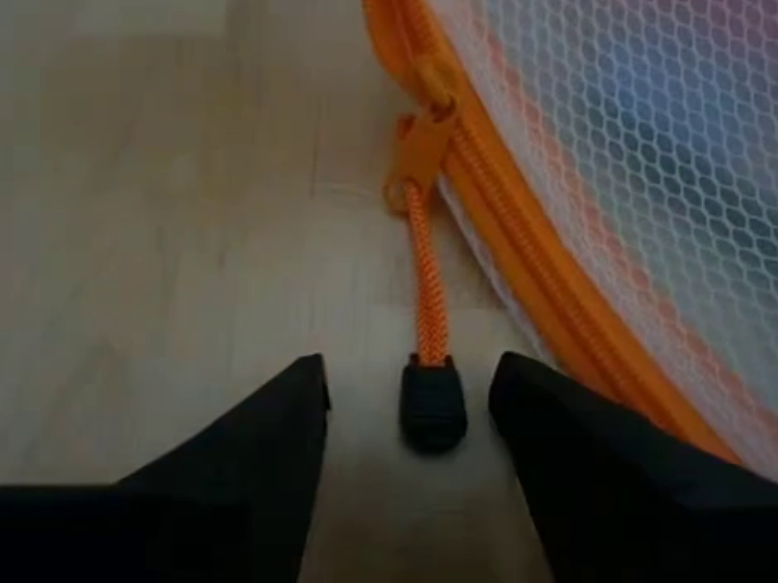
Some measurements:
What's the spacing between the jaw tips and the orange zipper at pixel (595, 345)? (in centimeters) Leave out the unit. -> 3.5
